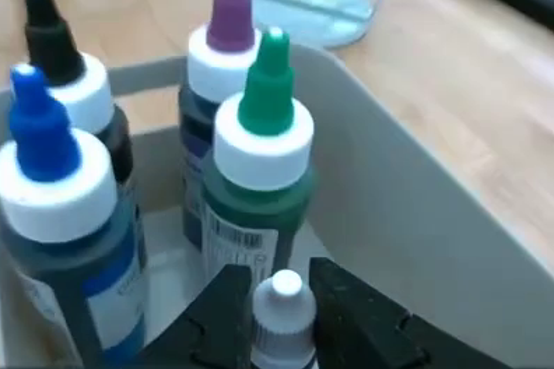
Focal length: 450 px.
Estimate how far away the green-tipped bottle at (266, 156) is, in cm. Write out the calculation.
Actual size ≈ 2.7 cm
Endpoints: (210, 155), (310, 157)
Apparent size = √((310 − 210)² + (157 − 155)²) = 100 px
Depth = focal length × actual size / apparent size = 450 × 2.7 / 100 = 12.2 cm
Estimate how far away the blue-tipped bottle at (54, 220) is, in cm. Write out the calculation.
Actual size ≈ 3.0 cm
Endpoints: (4, 242), (116, 194)
Apparent size = √((116 − 4)² + (242 − 194)²) = 122 px
Depth = focal length × actual size / apparent size = 450 × 3.0 / 122 = 11.1 cm
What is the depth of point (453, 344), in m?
0.064
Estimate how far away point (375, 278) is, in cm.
18.1
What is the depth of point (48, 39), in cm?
11.5
